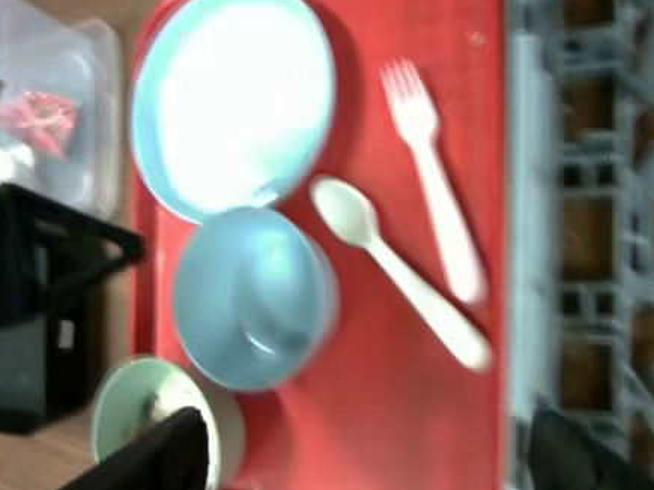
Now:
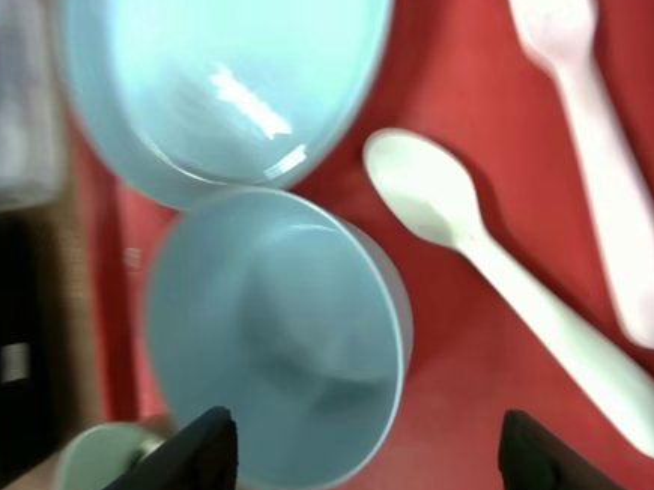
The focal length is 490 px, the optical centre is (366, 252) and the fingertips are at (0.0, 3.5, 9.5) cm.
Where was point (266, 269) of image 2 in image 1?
[251, 262]
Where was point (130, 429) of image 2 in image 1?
[158, 362]
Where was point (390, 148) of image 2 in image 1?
[326, 187]
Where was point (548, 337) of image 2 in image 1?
[411, 296]
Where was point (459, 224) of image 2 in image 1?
[365, 233]
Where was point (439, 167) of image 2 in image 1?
[354, 199]
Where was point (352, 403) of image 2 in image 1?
[299, 346]
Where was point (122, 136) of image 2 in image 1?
[163, 178]
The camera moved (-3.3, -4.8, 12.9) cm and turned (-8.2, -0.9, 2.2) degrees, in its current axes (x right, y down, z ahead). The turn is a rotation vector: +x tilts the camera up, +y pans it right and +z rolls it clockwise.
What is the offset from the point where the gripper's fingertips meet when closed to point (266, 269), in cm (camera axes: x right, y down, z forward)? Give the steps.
Match in image 1: (251, 262)
Lens distortion: small
Corrected for the turn = (251, 262) rotated by (8.2, 0.9, -2.2) degrees = (257, 196)
Disparity in y = 196 - 269 = -73 px
Pixels from centre = 196 - 252 = -56 px
Depth = (focal length · move down - pixels from centre · move ahead) / disparity = (490 · (-4.8) - (-56) · 12.9) / (-73) = (-2352 - (-722.4)) / (-73) = -1629.6 / (-73) = 22.3 cm
Right of the camera = (x - centre x) · depth / focal length = (266 - 366) · 22.3 / 490 = -4.6 cm
Down from the camera = (y - centre y) · depth / focal length = (269 - 252) · 22.3 / 490 = 0.8 cm
From the fingertips = (right, down, depth) - fingertips = (-4.6, 0.8, 22.3) - (0.0, 3.5, 9.5) = (-4.6, -2.7, 12.8) cm
Would closing now pinch that exact spot? no
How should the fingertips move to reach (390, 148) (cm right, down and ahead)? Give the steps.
Match in image 1: (326, 187)
Lens distortion: small
Corrected for the turn = (326, 187) rotated by (8.2, 0.9, -2.2) degrees = (329, 115)
Disparity in x = 329 - 390 = -61 px
Pixels from centre = 329 - 366 = -37 px
Depth = (focal length · move right - pixels from centre · move ahead) / disparity = (490 · (-3.3) - (-37) · 12.9) / (-61) = (-1617 - (-477.3)) / (-61) = -1139.7 / (-61) = 18.7 cm
Right of the camera = (x - centre x) · depth / focal length = (390 - 366) · 18.7 / 490 = 0.9 cm
Down from the camera = (y - centre y) · depth / focal length = (148 - 252) · 18.7 / 490 = -4.0 cm
From the fingertips = (right, down, depth) - fingertips = (0.9, -4.0, 18.7) - (0.0, 3.5, 9.5) = (0.9, -7.5, 9.2) cm
Would closing now pinch that exact spot? no
